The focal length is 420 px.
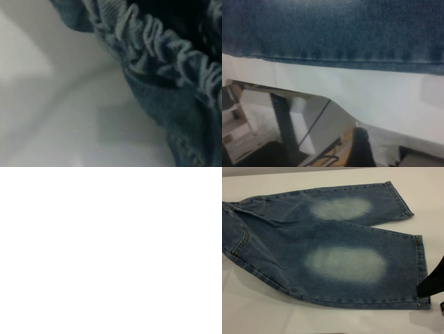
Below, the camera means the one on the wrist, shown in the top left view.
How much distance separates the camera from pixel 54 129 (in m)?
0.22

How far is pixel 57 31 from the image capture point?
21.4cm

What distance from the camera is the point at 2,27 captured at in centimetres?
20.5

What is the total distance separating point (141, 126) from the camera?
235mm

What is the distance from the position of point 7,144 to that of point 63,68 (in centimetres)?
4.6

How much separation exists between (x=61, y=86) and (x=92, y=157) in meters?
0.04

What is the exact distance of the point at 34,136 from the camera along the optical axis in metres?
0.21

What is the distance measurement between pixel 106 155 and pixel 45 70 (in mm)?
56

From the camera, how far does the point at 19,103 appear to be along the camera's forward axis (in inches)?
8.28

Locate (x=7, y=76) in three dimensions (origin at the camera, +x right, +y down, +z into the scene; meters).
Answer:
(-0.049, -0.003, 0.207)

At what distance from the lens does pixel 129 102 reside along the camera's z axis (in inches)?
9.13

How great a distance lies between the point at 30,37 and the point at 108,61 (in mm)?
41

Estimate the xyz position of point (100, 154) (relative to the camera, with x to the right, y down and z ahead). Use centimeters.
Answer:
(-0.6, 3.8, 22.7)

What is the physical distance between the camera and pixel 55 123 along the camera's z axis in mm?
217

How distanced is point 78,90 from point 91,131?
0.02 meters

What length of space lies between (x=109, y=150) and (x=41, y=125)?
40mm

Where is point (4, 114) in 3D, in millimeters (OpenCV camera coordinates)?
(-50, 15, 208)

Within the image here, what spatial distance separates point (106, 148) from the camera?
228 mm
